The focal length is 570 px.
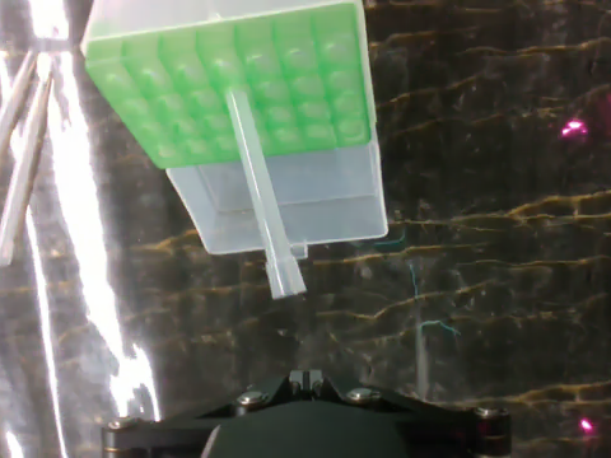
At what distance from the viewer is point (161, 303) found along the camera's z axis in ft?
1.48

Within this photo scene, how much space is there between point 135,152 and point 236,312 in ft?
0.46

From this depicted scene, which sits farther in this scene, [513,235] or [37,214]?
[37,214]

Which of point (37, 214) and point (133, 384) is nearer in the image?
point (37, 214)

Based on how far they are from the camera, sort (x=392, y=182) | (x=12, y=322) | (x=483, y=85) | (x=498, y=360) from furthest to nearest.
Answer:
(x=12, y=322), (x=498, y=360), (x=392, y=182), (x=483, y=85)

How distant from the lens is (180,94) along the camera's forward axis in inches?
10.62

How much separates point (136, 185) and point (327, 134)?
0.610 ft

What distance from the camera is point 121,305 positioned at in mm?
454

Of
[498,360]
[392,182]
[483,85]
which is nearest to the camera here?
[483,85]

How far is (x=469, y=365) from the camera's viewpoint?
43.6 cm

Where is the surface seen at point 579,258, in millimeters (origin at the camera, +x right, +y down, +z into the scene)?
(193, 21, 402)

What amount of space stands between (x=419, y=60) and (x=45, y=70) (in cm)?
25.8

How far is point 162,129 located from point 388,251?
0.19 metres

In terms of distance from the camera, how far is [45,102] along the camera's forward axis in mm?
413

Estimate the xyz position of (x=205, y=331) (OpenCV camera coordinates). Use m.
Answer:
(-0.078, 0.080, 0.453)

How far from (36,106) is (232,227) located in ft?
0.53

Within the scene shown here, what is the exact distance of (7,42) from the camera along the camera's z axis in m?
0.40

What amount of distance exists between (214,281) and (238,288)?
0.062ft

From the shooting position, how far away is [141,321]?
1.497 feet

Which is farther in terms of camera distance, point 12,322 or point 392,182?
point 12,322

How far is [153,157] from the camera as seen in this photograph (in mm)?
311

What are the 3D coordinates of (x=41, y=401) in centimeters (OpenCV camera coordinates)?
(-22.0, 14.4, 48.9)

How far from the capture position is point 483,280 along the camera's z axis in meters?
0.41
